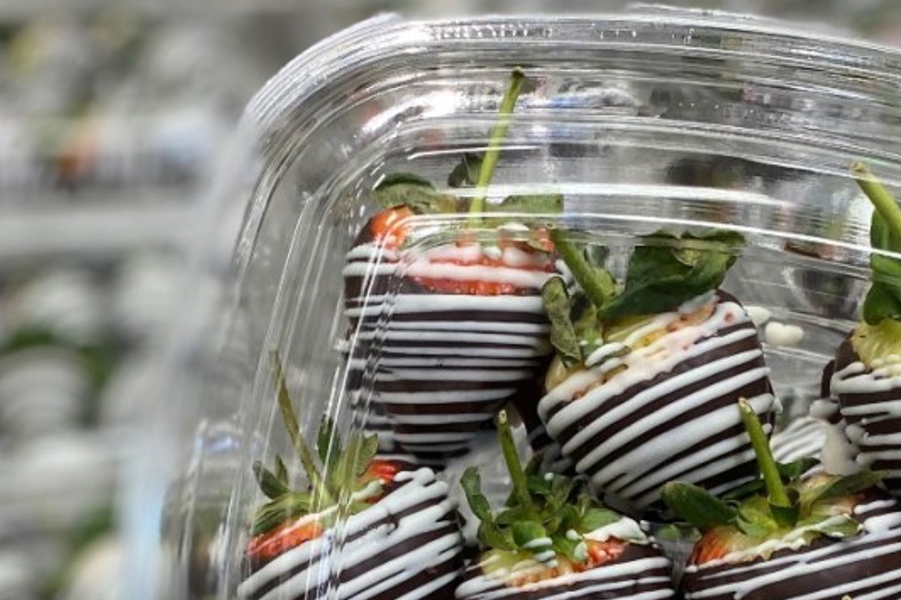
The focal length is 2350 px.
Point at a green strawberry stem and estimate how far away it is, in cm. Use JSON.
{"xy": [495, 144], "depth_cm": 43.1}
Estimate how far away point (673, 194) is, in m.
0.436
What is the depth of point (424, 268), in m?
0.418
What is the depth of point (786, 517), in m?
0.404
